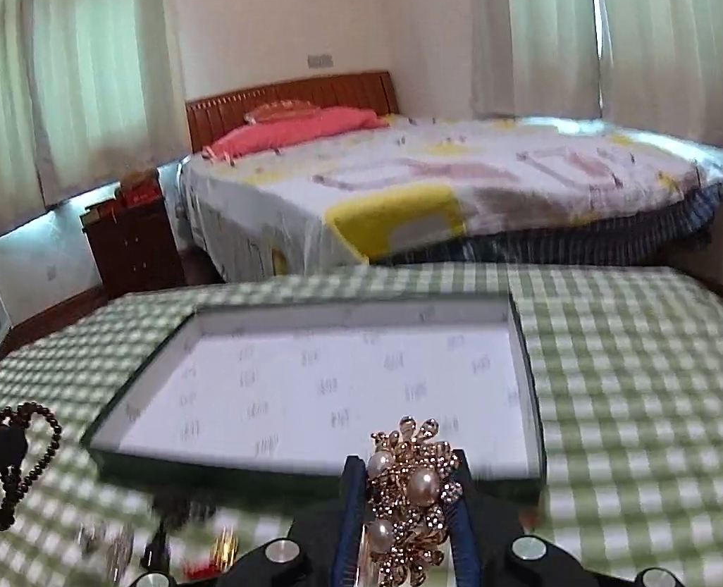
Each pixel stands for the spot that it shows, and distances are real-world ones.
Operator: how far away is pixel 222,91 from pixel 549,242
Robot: about 2.30 meters
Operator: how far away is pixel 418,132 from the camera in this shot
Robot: about 1.72 meters
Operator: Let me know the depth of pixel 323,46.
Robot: about 2.55 meters
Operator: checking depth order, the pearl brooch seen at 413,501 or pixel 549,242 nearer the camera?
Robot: the pearl brooch seen at 413,501
